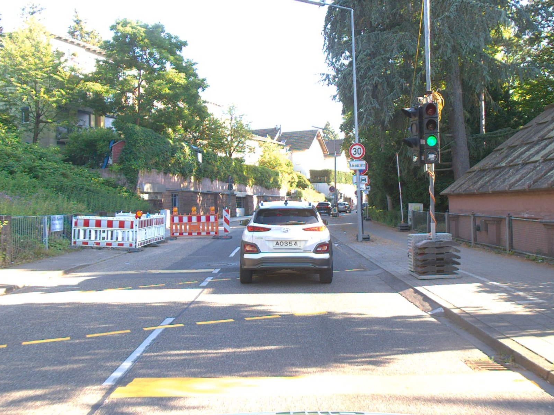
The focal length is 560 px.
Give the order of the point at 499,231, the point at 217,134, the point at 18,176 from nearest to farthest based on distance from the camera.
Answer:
the point at 499,231 → the point at 18,176 → the point at 217,134

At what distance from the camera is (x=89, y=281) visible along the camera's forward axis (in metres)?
12.1

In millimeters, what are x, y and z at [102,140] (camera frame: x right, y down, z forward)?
(-11728, -4270, 37820)

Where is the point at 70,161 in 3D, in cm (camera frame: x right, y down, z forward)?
(-1420, -300, 3874)

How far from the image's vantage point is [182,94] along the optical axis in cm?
4097

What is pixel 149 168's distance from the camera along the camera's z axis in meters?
37.3

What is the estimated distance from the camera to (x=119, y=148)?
122 feet

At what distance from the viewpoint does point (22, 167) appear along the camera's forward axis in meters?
29.9

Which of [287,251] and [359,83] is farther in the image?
[359,83]

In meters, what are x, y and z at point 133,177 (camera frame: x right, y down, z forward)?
(-9.10, -1.80, 35.79)

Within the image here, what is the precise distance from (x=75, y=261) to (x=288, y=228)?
839cm

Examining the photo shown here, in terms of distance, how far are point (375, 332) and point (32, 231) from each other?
13576 millimetres

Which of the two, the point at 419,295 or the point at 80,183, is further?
the point at 80,183

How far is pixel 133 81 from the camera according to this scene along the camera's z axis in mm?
41901

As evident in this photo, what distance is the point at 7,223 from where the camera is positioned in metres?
13.9

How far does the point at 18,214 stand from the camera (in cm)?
1683

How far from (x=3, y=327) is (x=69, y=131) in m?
37.7

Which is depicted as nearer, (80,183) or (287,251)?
(287,251)

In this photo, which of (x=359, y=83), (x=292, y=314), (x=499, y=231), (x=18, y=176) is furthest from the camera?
(x=18, y=176)

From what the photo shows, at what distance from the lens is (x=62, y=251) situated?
17.3 m

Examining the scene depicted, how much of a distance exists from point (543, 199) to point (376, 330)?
10127mm

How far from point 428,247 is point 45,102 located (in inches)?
1691

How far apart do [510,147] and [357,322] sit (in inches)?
649
